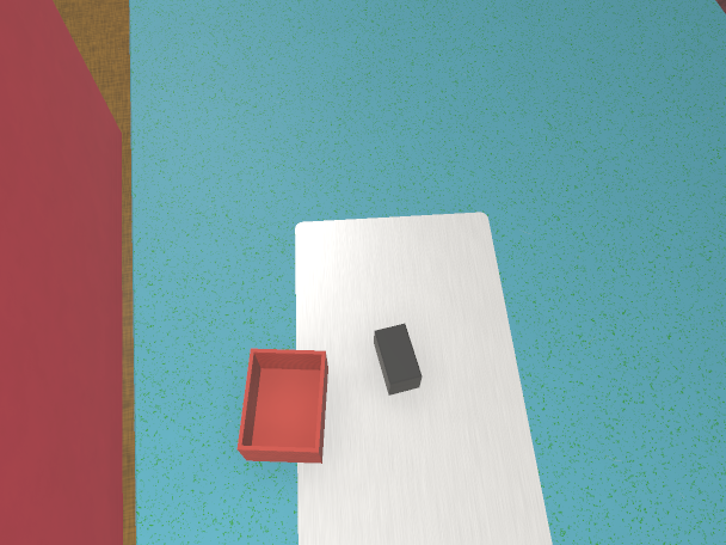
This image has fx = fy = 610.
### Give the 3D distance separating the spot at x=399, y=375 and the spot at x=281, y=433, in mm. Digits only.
124

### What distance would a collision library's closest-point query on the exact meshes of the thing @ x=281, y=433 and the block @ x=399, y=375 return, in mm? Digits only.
50

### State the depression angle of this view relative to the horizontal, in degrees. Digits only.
62

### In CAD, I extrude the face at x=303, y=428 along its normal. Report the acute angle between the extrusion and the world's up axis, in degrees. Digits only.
0

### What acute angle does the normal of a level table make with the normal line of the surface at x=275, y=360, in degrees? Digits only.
90

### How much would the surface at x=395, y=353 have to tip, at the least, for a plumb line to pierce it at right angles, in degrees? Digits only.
0

